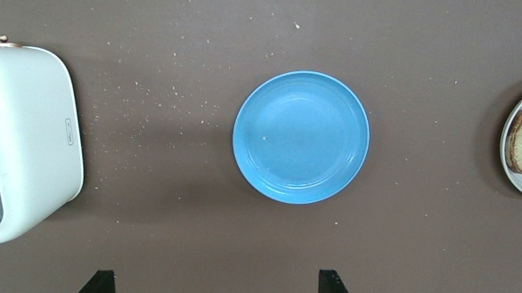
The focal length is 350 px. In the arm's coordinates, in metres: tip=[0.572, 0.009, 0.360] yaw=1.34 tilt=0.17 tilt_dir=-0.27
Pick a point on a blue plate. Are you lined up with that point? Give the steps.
Blue plate: at (300, 137)
Where the gripper would land: (233, 128)
Gap right in the image ~ 0.100 m
Gap up in the image ~ -0.019 m
Image right, in the arm's axes = (cos(yaw), sin(yaw)) = (cos(1.34), sin(1.34)) = (0.229, 0.973)
Image up, in the arm's axes = (-sin(yaw), cos(yaw)) = (-0.973, 0.229)
Move = gap right * image right + gap up * image up = 0.100 * (0.229, 0.973) + (-0.019) * (-0.973, 0.229) = (0.041, 0.093) m
New position = tip + move = (0.572, 0.009) + (0.041, 0.093) = (0.613, 0.102) m
Length of the move = sqrt(0.041**2 + 0.093**2) = 0.102 m
Lined up (within 0.02 m)? 0.102 >= 0.02, so no
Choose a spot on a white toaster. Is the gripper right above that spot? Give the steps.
White toaster: at (32, 143)
Where the gripper would land: (233, 128)
Gap right in the image ~ -0.228 m
Gap up in the image ~ 0.011 m, ignoring height (the point only appears below the landing spot because of the viewpoint)
Image right, in the arm's axes = (cos(yaw), sin(yaw)) = (cos(1.34), sin(1.34)) = (0.229, 0.973)
Image up, in the arm's axes = (-sin(yaw), cos(yaw)) = (-0.973, 0.229)
Move = gap right * image right + gap up * image up = -0.228 * (0.229, 0.973) + 0.011 * (-0.973, 0.229) = (-0.063, -0.219) m
New position = tip + move = (0.572, 0.009) + (-0.063, -0.219) = (0.509, -0.210) m
Length of the move = sqrt((-0.063)**2 + (-0.219)**2) = 0.228 m
Lined up (within 0.02 m)? 0.228 >= 0.02, so no
